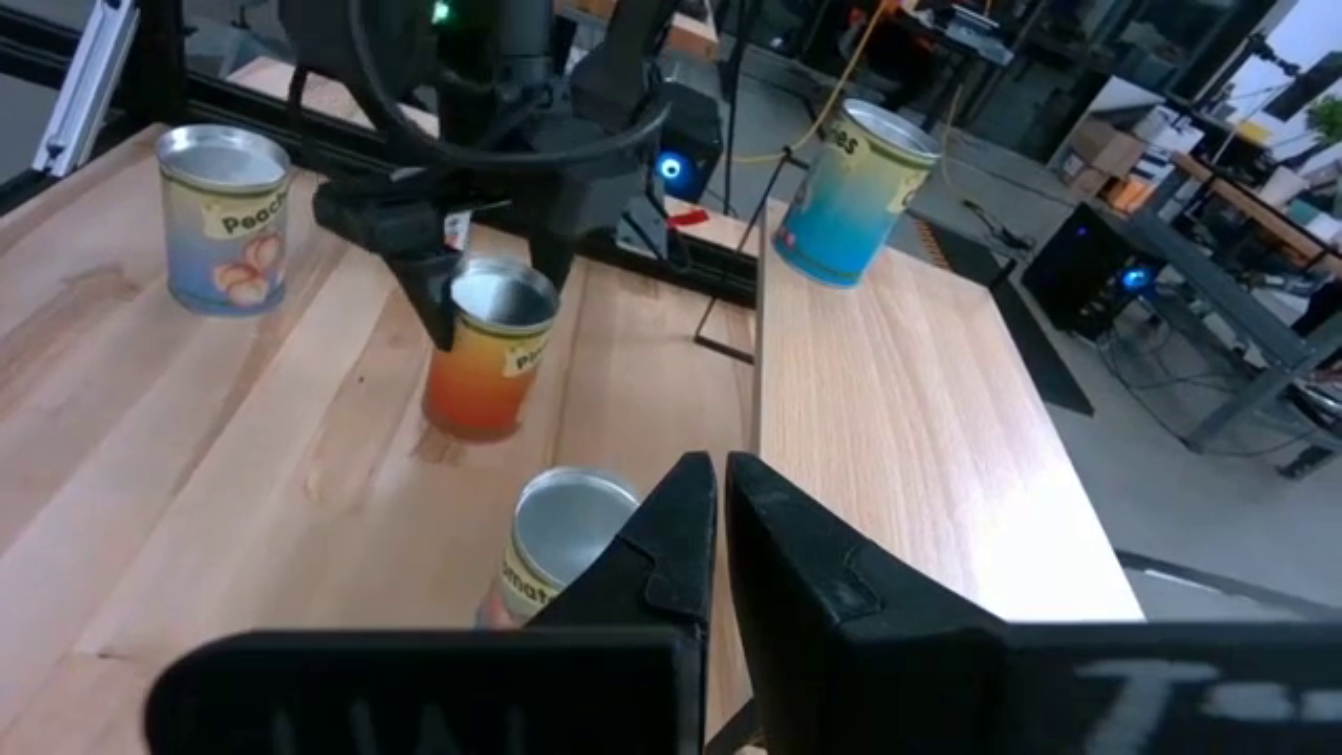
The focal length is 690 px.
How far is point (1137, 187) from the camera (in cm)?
415.3
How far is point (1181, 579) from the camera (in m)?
2.12
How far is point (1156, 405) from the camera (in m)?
3.07
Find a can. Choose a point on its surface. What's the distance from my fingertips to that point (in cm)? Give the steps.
Where the fingertips would meet: pixel (731, 494), depth ~ 10.9 cm
Can: pixel (225, 166), depth ~ 39.6 cm
Forward = object depth - fingertip depth = 39.6 - 10.9 = 28.7 cm
Right of the fingertips ~ -26.8 cm
Down from the fingertips ~ -14.2 cm
Distance = sqrt(forward**2 + right**2 + down**2) = sqrt(28.7**2 + (-26.8)**2 + (-14.2)**2) = 41.8 cm
